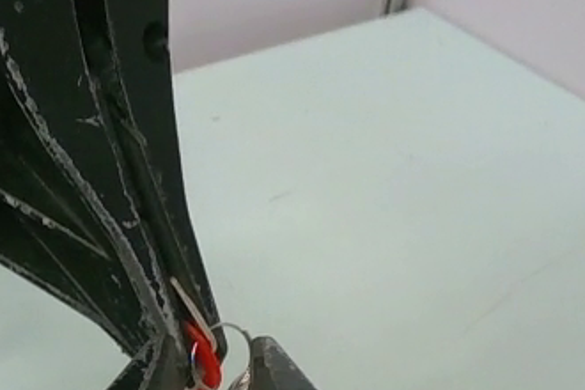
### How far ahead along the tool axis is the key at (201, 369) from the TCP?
8 millimetres

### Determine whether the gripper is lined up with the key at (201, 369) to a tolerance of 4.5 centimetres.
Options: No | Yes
Yes

